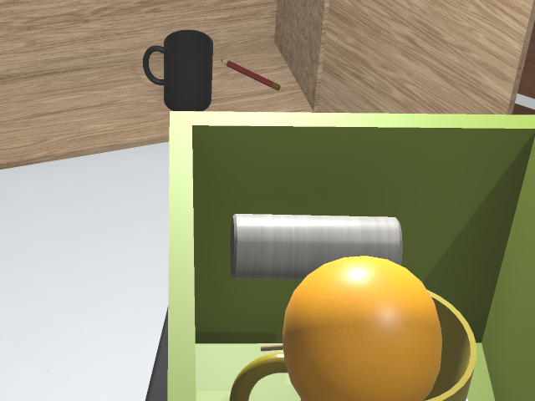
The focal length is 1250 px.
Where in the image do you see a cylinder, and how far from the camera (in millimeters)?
[307,243], 619 millimeters

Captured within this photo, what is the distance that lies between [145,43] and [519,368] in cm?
154.3

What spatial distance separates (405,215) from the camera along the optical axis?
682 millimetres

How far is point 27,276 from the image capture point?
70.40 inches

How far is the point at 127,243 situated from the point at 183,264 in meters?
1.301

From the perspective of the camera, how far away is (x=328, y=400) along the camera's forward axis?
1.753 ft

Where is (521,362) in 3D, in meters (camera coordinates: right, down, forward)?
(0.136, 0.087, 0.672)

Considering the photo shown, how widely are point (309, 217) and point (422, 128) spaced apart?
0.075 m

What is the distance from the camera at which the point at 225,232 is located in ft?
2.243

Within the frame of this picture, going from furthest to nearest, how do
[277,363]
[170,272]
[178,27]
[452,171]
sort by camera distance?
[178,27]
[452,171]
[277,363]
[170,272]

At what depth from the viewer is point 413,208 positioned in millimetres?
679

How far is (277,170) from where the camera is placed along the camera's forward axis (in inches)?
25.80

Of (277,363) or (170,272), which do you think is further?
(277,363)

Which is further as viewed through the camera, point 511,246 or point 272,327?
point 272,327

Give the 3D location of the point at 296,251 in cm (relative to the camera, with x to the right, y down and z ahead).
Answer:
(1.4, 2.5, 61.8)

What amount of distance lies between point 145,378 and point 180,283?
113.7 cm

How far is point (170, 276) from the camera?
55.3cm

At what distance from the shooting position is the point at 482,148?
0.652m
